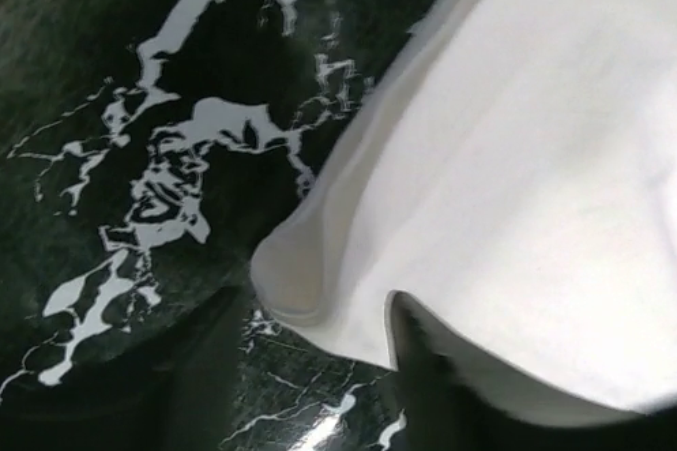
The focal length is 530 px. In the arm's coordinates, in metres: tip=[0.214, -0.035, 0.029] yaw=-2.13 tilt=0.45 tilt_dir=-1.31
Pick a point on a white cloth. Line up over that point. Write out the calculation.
White cloth: pixel (544, 173)
Where the gripper would land: (299, 272)
Error right in the image ~ 0.085 m
Error up in the image ~ 0.021 m
Image right, in the arm's axes = (cos(yaw), sin(yaw)) = (cos(-2.13), sin(-2.13)) = (-0.531, -0.848)
Image up, in the arm's axes = (-sin(yaw), cos(yaw)) = (0.848, -0.531)
Move = error right * image right + error up * image up = 0.085 * (-0.531, -0.848) + 0.021 * (0.848, -0.531) = (-0.027, -0.083) m
Target = tip + move = (0.214, -0.035) + (-0.027, -0.083) = (0.187, -0.118) m
Length of the move = sqrt((-0.027)**2 + (-0.083)**2) = 0.087 m
Lined up before moving (within 0.02 m)? 0.087 >= 0.02, so no
